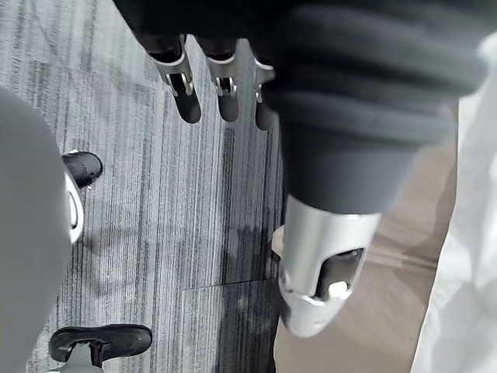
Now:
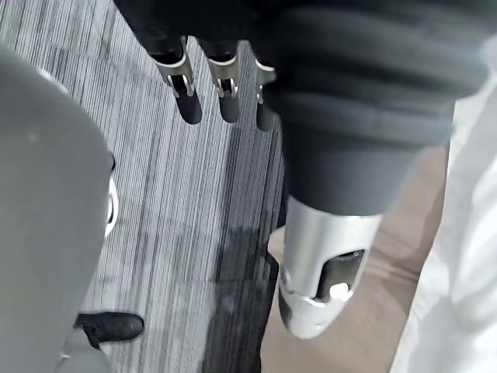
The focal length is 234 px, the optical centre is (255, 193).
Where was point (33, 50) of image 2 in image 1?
[12, 66]
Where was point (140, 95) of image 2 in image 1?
[127, 103]
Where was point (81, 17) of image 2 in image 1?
[59, 30]
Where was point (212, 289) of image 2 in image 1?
[219, 293]
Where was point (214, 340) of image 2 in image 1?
[226, 344]
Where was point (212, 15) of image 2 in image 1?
on the gripper
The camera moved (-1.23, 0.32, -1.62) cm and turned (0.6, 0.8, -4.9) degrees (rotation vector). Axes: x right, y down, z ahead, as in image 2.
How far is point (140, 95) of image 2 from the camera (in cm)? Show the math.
Same point in image 1: (127, 103)
Lens distortion: small
Without the rotation = (127, 103) rotated by (-0.6, -0.8, 4.9) degrees = (131, 94)
Disparity in x = 131 − 140 = -9 px, too small to triangulate
Depth by eye ≈ 56.5 cm
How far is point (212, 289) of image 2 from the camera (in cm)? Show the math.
Same point in image 1: (219, 293)
Lens distortion: small
Without the rotation = (219, 293) rotated by (-0.6, -0.8, 4.9) degrees = (207, 293)
Disparity in x = 207 − 212 = -5 px, too small to triangulate
Depth by eye ≈ 69.0 cm
